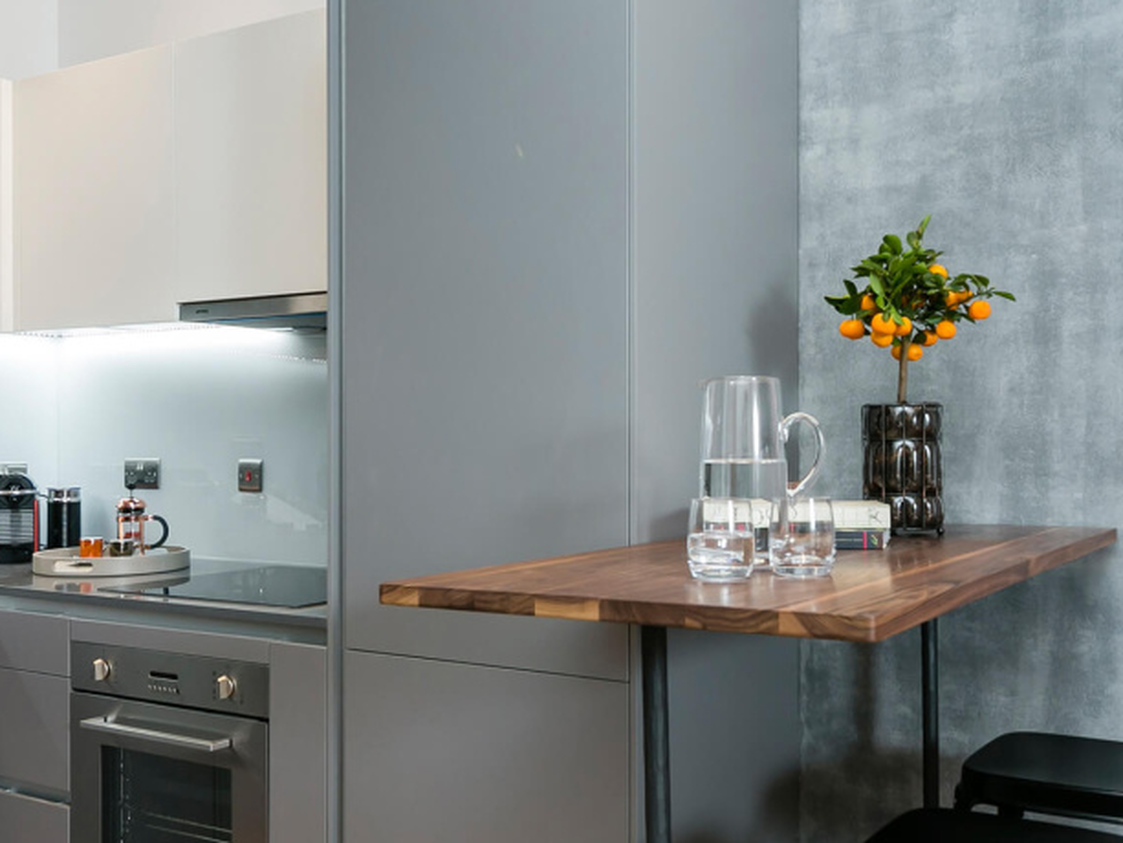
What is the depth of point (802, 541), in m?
1.50
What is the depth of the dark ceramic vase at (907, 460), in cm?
200.2
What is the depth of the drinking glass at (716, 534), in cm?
145.0
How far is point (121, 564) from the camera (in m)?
2.84
